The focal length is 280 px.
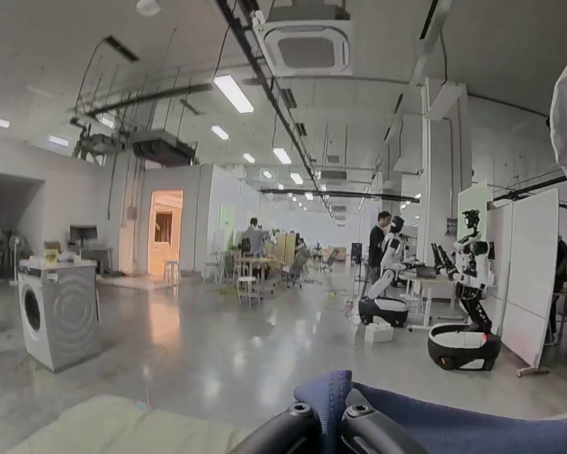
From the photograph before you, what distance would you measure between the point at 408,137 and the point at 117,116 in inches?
302.99

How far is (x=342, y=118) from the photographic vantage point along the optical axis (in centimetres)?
768.7

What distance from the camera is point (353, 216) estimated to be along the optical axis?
7.268m

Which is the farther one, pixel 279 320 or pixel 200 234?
pixel 200 234

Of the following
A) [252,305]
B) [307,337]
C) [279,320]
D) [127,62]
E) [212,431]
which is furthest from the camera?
[127,62]

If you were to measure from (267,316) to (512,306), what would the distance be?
3.326 metres

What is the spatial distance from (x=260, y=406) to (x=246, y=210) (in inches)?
257.46

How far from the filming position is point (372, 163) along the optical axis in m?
7.774

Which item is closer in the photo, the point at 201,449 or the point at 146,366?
the point at 201,449

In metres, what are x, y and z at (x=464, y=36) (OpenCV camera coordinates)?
(3.037, -3.672, 3.716)

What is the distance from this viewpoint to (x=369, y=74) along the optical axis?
19.044ft

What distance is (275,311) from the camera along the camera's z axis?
173.52 inches

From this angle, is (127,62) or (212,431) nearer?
(212,431)

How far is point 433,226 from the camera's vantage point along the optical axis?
203.91 inches

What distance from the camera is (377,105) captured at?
22.813ft

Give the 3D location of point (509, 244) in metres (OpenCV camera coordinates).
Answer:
(2.681, 0.126, 2.630)

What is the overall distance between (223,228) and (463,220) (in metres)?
6.090

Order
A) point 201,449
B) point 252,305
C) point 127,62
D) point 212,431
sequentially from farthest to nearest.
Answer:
point 127,62 → point 252,305 → point 212,431 → point 201,449

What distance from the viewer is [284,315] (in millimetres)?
4208

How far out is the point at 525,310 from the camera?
2059 mm

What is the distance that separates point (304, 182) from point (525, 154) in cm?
648.8

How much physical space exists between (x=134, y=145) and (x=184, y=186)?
1706mm

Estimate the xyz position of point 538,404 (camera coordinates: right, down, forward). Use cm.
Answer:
(184.3, 125.7, 116.6)
